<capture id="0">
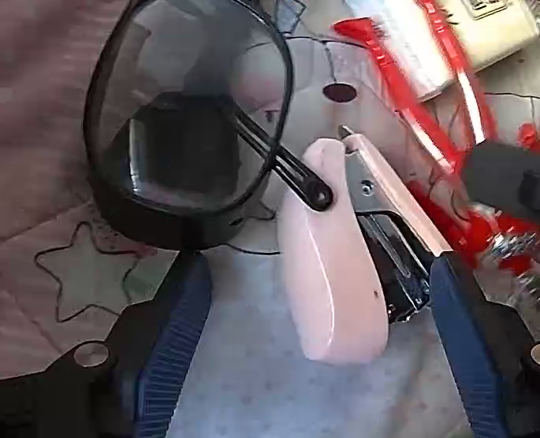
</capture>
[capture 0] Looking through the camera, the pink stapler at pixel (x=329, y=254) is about 12.1 centimeters away.
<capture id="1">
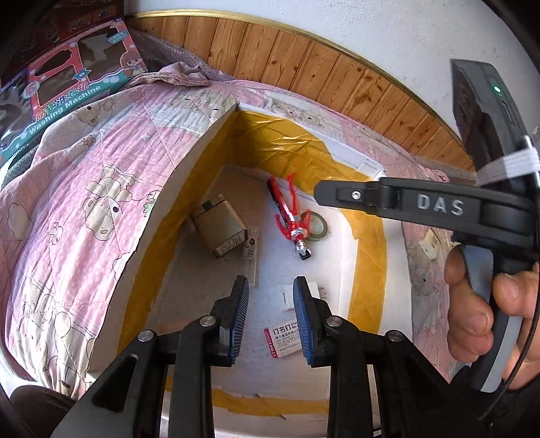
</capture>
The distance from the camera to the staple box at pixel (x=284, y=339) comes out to 20.3 centimeters.
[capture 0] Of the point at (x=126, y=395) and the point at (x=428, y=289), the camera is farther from the point at (x=428, y=289).
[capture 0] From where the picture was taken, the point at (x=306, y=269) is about 12.4 centimeters away.
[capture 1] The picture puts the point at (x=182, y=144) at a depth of 32.5 centimeters.
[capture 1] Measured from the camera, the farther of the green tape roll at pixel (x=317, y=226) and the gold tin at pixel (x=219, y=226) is the green tape roll.
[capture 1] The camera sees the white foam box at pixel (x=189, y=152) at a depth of 15.8 centimeters.
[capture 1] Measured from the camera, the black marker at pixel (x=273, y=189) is 31.3 centimeters away.
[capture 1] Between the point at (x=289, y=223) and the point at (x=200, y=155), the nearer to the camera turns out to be the point at (x=200, y=155).
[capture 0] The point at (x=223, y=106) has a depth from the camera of 12.2 centimeters.
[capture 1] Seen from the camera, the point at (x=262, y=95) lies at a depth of 50.8 centimeters.
